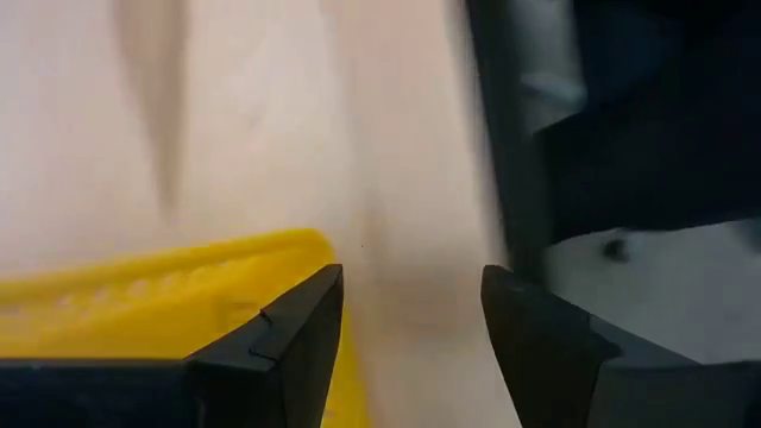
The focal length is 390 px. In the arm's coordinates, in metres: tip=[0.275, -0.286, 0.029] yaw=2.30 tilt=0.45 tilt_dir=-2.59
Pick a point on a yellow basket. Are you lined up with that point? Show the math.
Yellow basket: pixel (149, 307)
Where the gripper would land: (398, 276)
Error right in the picture ≈ -0.089 m
Error up in the picture ≈ -0.010 m
Picture right, in the arm's axes = (cos(yaw), sin(yaw)) = (cos(2.30), sin(2.30)) = (-0.666, 0.746)
Picture up, in the arm's axes = (-sin(yaw), cos(yaw)) = (-0.746, -0.666)
Move = error right × picture right + error up × picture up = -0.089 × (-0.666, 0.746) + (-0.010) × (-0.746, -0.666) = (0.067, -0.060) m
Target = tip + move = (0.275, -0.286) + (0.067, -0.060) = (0.342, -0.346) m
Length of the move = √(0.067² + (-0.060)²) = 0.090 m
Lined up (within 0.02 m)? 0.090 ≥ 0.02, so no
